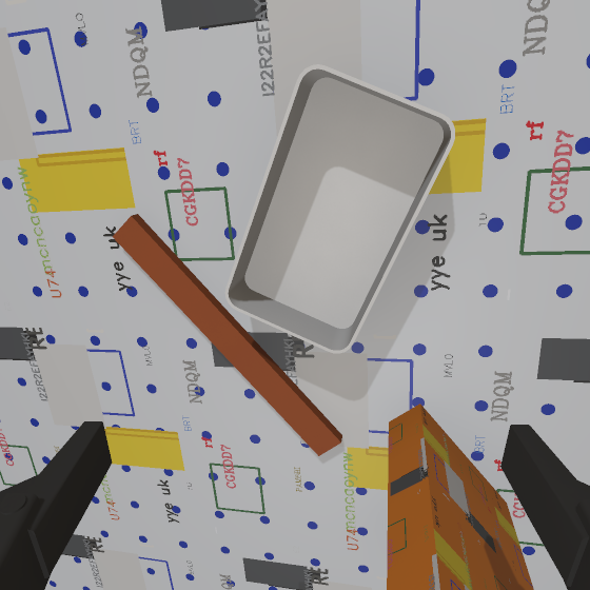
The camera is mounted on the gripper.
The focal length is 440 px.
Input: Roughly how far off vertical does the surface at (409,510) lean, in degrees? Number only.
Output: 0
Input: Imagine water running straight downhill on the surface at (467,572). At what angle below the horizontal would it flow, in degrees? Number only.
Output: 90
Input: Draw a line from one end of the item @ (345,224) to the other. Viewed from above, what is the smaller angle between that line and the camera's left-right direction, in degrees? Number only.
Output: 69
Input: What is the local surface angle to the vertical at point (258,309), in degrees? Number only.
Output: 0
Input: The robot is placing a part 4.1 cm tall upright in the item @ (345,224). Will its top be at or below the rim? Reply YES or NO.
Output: NO
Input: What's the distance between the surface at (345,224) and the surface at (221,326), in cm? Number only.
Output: 8.7
